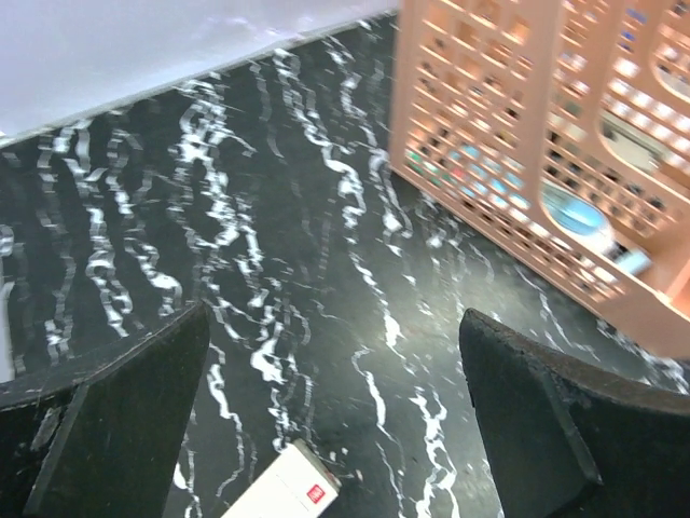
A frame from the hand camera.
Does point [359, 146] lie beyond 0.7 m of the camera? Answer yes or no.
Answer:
no
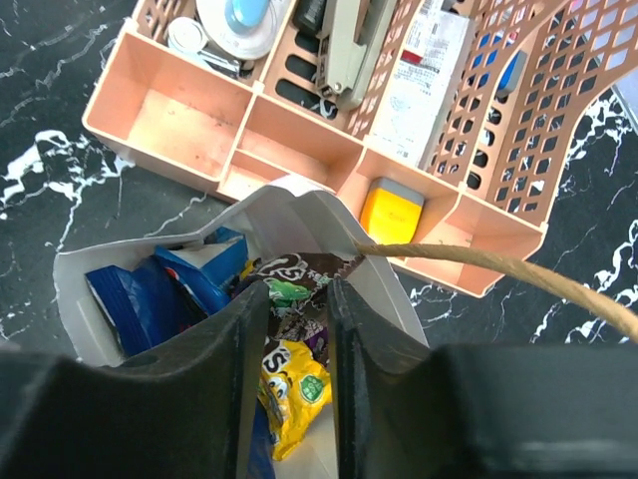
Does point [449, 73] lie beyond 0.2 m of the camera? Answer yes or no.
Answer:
yes
